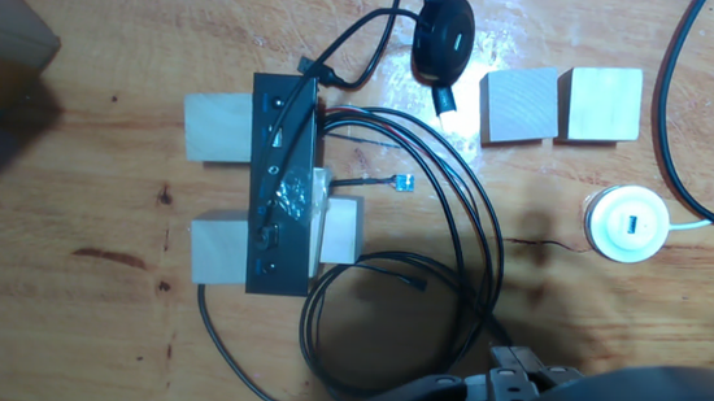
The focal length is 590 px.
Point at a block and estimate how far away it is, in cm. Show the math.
Pixel: (519, 91)
Endpoints: (517, 71), (521, 140)
Apparent size = √((521 − 517)² + (140 − 71)²) = 69 px
Physical size ≈ 4.9 cm
Distance from the camera = focal length × physical size / apparent size = 590 × 4.9 / 69 = 41.9 cm
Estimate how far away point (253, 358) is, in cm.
49.2
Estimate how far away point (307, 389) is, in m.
0.494
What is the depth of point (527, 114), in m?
0.414
